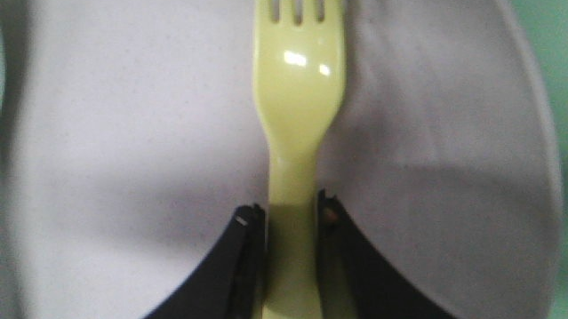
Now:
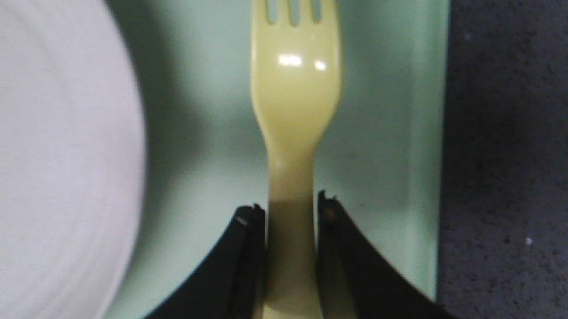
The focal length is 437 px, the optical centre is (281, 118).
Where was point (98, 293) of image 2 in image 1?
out of view
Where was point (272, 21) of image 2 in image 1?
moved
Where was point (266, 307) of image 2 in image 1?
moved
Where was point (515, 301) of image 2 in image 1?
out of view
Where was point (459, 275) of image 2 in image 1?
out of view
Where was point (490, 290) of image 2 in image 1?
out of view
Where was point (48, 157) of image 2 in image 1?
hidden
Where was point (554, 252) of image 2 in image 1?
out of view
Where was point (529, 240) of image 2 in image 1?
out of view
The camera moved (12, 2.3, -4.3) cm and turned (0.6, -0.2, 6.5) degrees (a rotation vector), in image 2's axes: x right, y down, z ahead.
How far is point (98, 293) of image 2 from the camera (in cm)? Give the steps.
Match in image 1: out of view, so can't triangulate
Estimated depth ≈ 16.5 cm
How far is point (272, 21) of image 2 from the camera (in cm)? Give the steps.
Match in image 1: it moved, so can't triangulate
Estimated depth ≈ 12.2 cm
